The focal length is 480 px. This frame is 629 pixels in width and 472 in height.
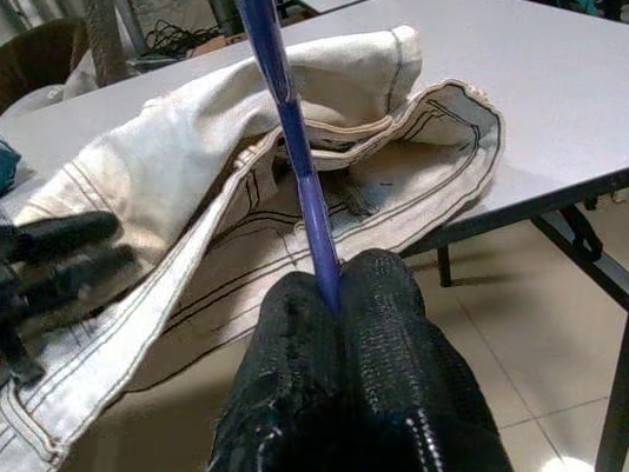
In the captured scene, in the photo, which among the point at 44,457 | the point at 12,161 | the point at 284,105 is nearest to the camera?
the point at 284,105

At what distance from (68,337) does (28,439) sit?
0.170 ft

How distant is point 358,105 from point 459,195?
82mm

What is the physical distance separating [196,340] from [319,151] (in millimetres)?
125

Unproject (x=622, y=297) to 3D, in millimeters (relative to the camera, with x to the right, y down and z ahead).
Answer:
(333, 66, 520)

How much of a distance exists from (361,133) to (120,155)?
133mm

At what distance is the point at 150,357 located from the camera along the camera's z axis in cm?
26.4

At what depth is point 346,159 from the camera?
264 millimetres

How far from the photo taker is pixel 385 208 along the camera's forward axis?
285 mm

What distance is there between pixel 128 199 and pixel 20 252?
0.060 metres

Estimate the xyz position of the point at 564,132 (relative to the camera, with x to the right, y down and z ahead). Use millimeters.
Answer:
(176, -73, 339)

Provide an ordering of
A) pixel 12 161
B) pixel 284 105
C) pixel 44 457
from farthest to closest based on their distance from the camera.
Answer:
pixel 12 161 → pixel 44 457 → pixel 284 105

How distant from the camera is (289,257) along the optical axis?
10.62 inches

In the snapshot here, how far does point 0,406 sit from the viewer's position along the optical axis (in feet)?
0.743

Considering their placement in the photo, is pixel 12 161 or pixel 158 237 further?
pixel 12 161

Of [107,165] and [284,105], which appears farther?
[107,165]

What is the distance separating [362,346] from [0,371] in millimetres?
246

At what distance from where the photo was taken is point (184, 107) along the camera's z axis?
0.242 metres

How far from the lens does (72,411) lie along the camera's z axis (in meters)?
0.225

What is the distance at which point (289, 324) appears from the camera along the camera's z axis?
7.0 centimetres

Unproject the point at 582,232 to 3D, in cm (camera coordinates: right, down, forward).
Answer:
(30.3, -0.4, 54.5)

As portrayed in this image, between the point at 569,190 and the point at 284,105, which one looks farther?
the point at 569,190

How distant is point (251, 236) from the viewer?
28.0 cm
